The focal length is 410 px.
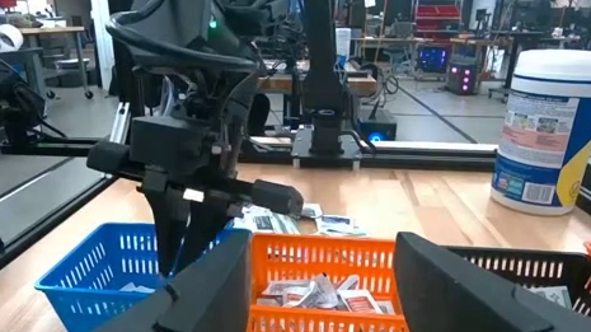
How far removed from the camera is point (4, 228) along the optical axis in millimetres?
479

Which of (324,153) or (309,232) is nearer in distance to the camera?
(309,232)

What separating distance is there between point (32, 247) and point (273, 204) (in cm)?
33.3

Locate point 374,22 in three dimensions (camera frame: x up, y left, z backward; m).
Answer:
(1.369, -0.748, -4.076)

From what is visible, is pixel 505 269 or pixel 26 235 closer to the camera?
pixel 505 269

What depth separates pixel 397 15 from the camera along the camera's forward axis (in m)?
4.329

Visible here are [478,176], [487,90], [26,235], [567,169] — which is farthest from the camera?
[487,90]

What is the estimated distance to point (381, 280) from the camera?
379mm

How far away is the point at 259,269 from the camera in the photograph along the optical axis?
38.1 cm

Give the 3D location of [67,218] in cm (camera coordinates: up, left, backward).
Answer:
(-7.0, 30.5, -53.4)

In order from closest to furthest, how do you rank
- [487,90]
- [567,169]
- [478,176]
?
[567,169]
[478,176]
[487,90]

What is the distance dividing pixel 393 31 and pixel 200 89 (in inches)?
164.71

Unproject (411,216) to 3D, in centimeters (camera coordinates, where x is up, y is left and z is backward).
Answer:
(-6.9, -15.4, -56.0)

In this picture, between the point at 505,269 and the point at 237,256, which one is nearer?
the point at 237,256

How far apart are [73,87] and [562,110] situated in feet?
15.245

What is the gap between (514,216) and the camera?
569mm

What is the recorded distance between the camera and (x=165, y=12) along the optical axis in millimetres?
270

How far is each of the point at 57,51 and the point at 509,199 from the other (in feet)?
14.923

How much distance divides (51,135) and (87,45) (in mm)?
4032

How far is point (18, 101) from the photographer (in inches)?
30.13

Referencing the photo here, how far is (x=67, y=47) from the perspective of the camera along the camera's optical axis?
4.117 metres

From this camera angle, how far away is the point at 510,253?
0.372 m

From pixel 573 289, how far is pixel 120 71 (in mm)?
711
